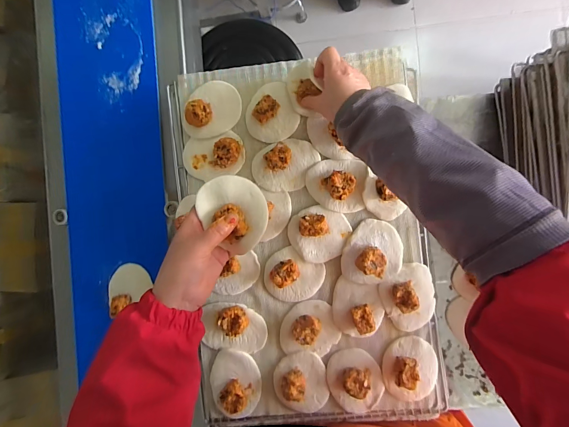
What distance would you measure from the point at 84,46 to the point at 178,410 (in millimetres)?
641

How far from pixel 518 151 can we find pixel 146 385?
2.194 ft

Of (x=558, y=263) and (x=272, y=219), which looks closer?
(x=558, y=263)

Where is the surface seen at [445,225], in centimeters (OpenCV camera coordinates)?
(16.8, 1.3, 31.6)

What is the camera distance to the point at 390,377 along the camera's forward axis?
497mm

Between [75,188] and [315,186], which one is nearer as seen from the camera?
[315,186]

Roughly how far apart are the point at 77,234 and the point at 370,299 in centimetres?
57.0

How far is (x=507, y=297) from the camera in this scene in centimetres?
25.8

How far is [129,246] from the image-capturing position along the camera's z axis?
67.0cm

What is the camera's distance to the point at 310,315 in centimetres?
50.0

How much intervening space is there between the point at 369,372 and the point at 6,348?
1.535 metres

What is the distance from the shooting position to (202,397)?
0.540 metres

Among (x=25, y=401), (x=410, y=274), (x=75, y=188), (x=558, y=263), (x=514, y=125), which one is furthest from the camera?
(x=25, y=401)

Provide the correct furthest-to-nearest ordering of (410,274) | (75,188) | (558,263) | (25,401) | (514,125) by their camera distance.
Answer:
(25,401)
(75,188)
(514,125)
(410,274)
(558,263)

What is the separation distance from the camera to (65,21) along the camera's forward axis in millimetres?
580

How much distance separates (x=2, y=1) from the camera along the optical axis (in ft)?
3.828

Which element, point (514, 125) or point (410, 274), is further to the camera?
point (514, 125)

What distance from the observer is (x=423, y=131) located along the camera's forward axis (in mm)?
331

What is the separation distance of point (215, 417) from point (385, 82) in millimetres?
640

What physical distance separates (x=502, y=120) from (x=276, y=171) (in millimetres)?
439

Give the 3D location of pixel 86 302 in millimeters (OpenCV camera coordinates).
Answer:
(-399, 178, 618)

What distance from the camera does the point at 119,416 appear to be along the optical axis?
29.4 centimetres

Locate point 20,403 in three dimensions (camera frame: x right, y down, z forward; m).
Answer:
(-1.228, 0.884, 1.444)
